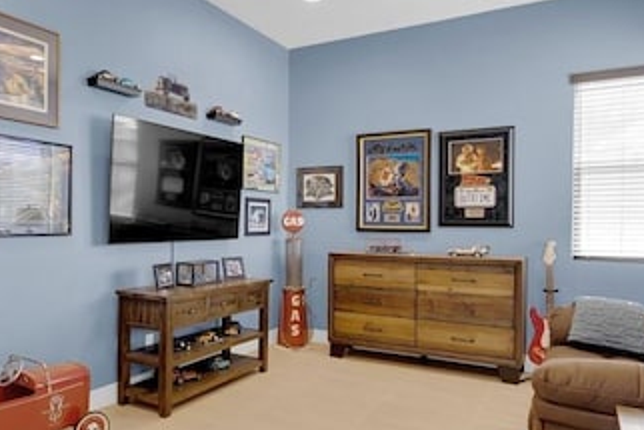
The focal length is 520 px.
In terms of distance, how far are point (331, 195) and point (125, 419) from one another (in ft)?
9.78

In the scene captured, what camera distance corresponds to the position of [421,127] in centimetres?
492

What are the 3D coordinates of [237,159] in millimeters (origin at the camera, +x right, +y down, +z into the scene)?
(-737, -462, 4282)

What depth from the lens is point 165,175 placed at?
141 inches

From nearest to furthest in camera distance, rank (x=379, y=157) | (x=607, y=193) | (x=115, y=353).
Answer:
(x=115, y=353), (x=607, y=193), (x=379, y=157)

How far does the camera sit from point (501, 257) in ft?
14.7

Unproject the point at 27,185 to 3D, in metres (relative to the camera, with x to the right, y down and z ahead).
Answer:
(-1.68, -0.17, 2.76)

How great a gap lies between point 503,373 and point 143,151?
3.16 m

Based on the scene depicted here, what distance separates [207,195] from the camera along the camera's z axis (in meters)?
3.98

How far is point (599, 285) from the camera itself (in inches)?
167

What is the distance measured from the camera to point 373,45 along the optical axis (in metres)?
5.13

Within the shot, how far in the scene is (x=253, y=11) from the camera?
14.7ft

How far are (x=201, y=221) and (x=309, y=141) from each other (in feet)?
6.05

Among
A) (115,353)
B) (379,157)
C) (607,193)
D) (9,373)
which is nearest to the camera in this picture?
(9,373)

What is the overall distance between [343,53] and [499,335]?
119 inches

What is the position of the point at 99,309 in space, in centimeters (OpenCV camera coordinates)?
(-148, 62, 322)

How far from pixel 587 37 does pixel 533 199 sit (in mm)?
1314

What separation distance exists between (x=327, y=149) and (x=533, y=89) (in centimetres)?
191

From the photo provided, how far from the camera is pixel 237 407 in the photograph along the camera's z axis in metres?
3.33

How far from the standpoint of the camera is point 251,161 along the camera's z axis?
4826mm

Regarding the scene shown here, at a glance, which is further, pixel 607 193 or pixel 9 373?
pixel 607 193

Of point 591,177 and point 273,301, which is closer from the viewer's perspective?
point 591,177

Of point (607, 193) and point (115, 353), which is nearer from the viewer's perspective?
point (115, 353)
